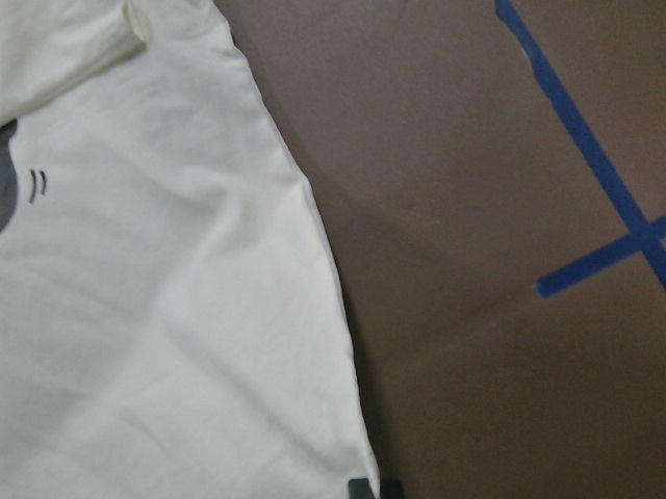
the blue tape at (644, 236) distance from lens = 9.6 in
